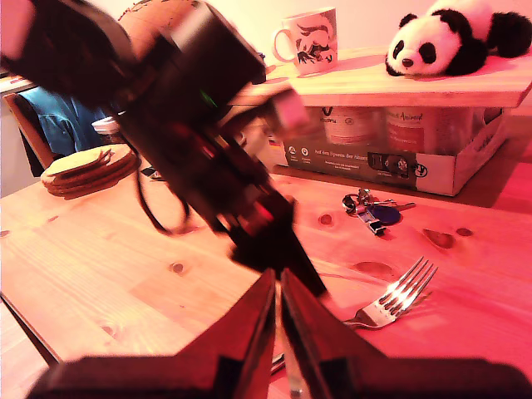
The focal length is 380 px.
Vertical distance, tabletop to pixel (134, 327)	0.0 inches.
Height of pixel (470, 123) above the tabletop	3.1 inches.
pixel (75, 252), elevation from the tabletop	0.0 inches.
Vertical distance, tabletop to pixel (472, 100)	5.2 inches.
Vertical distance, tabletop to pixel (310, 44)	7.3 inches.
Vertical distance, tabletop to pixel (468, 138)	2.5 inches.
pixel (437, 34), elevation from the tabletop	7.4 inches.
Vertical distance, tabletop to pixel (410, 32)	7.6 inches.
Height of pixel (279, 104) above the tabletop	7.4 inches.
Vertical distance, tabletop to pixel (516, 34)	6.5 inches.
